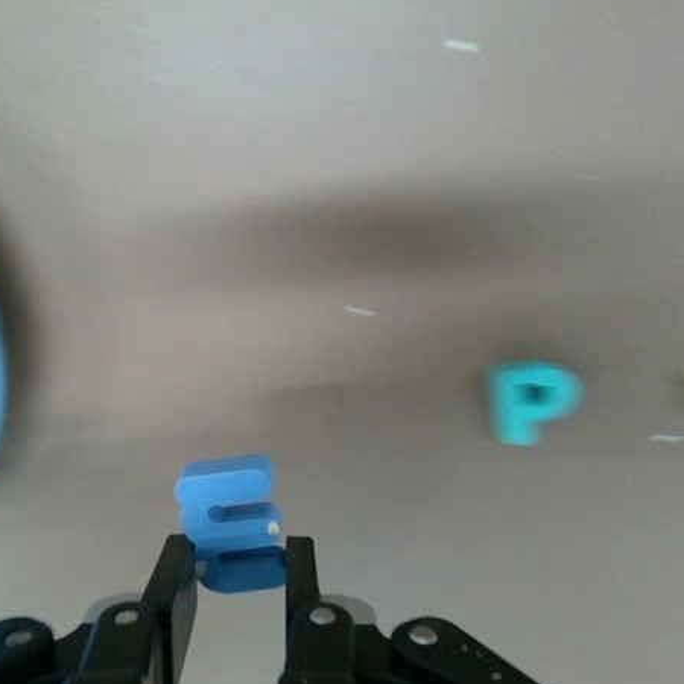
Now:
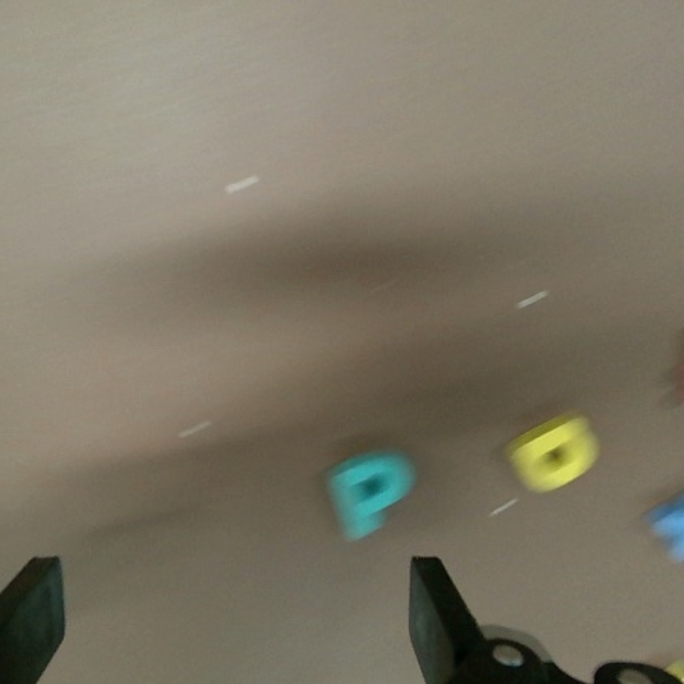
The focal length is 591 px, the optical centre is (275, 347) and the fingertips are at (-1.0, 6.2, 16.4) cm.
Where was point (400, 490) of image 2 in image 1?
[563, 400]
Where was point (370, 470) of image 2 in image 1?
[534, 376]
